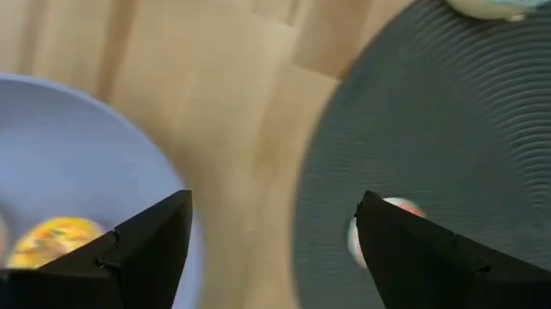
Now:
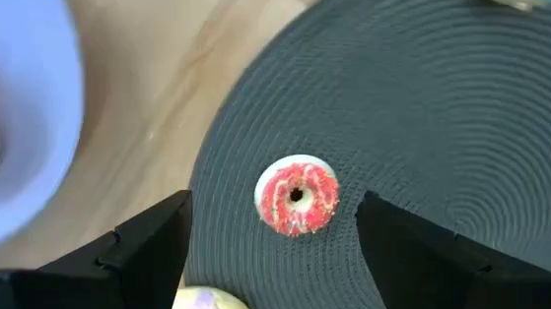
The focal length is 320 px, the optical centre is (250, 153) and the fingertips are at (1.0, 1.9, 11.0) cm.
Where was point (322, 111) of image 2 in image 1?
[383, 157]
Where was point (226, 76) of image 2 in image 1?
[291, 160]
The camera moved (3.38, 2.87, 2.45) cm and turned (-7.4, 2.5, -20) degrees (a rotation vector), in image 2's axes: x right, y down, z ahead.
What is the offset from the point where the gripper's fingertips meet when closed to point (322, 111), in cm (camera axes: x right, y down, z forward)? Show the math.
Match in image 1: (383, 157)
Lens distortion: small
Without the rotation = (383, 157) rotated by (7.4, -2.5, 20) degrees = (365, 159)
Parallax in y = 159 - 111 = 48 px
Pixels from centre = 159 - 153 = 6 px
Depth = (focal length * move down - pixels from centre * move ahead) / parallax = (320 * 2.87 - 6 * 2.45) / 48 = (918.4 - 14.7) / 48 = 903.7 / 48 = 18.8 cm
Right of the camera = (x - centre x) * depth / focal length = (322 - 250) * 18.8 / 320 = 4.2 cm
Down from the camera = (y - centre y) * depth / focal length = (111 - 153) * 18.8 / 320 = -2.5 cm
Offset = (right, down, depth) - fingertips = (4.2, -2.5, 18.8) - (1.0, 1.9, 11.0) = (3.2, -4.4, 7.8) cm
Would closing now pinch that exact spot? no
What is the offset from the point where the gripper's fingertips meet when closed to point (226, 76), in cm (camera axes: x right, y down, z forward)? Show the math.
Match in image 1: (291, 160)
Lens distortion: small
Without the rotation = (291, 160) rotated by (7.4, -2.5, 20) degrees = (280, 131)
Parallax in y = 131 - 76 = 55 px
Pixels from centre = 131 - 153 = -22 px
Depth = (focal length * move down - pixels from centre * move ahead) / parallax = (320 * 2.87 - (-22) * 2.45) / 55 = (918.4 - (-53.9)) / 55 = 972.3 / 55 = 17.7 cm
Right of the camera = (x - centre x) * depth / focal length = (226 - 250) * 17.7 / 320 = -1.3 cm
Down from the camera = (y - centre y) * depth / focal length = (76 - 153) * 17.7 / 320 = -4.3 cm
Offset = (right, down, depth) - fingertips = (-1.3, -4.3, 17.7) - (1.0, 1.9, 11.0) = (-2.3, -6.2, 6.7) cm
Would closing now pinch that exact spot? no
